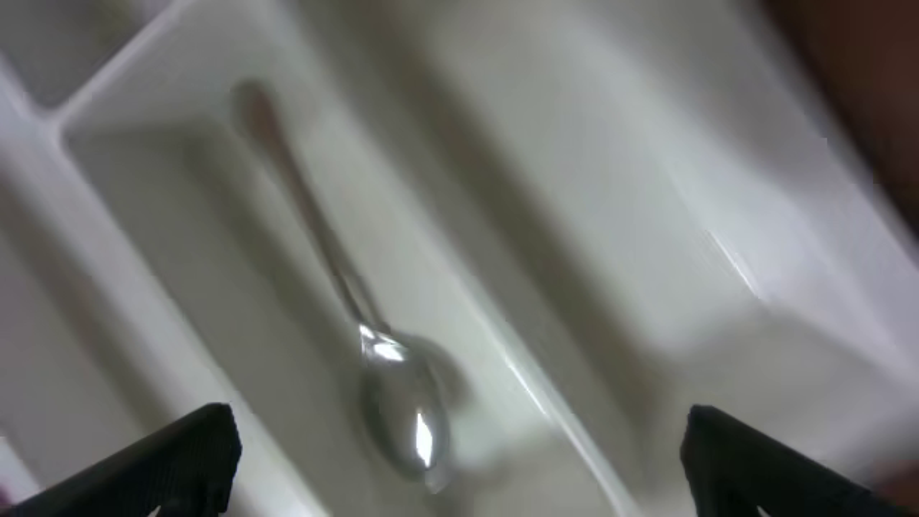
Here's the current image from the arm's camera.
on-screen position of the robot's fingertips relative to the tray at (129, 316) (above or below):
below
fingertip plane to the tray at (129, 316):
13 cm
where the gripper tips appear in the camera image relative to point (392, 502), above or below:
above
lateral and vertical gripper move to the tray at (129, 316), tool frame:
left by 17 cm, down by 5 cm
